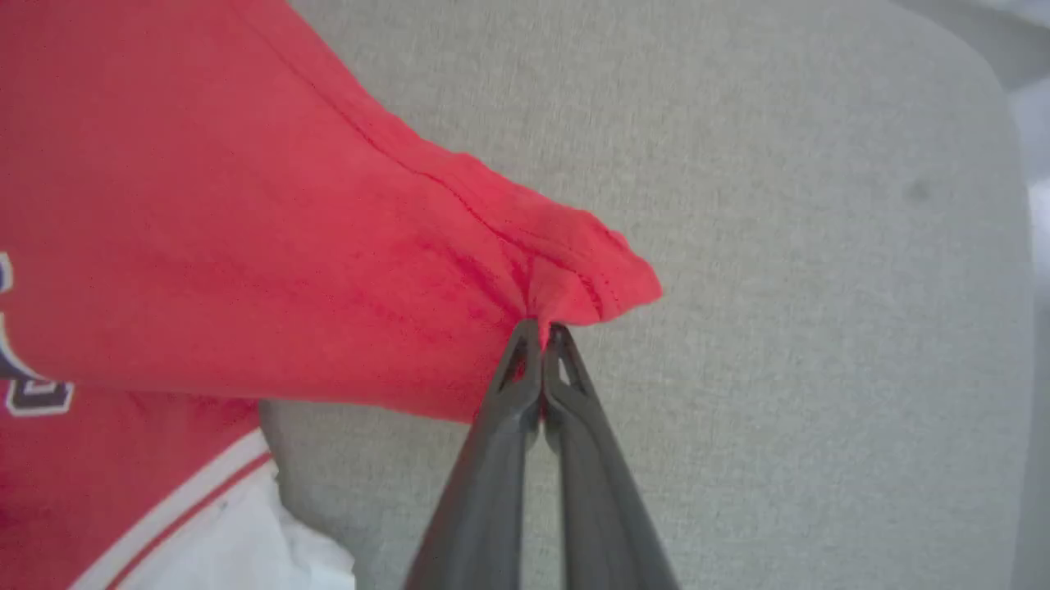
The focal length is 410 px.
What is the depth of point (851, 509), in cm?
19.2
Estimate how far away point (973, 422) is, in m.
0.21
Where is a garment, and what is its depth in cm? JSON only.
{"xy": [264, 251], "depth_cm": 15.5}
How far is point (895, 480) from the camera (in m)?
0.20
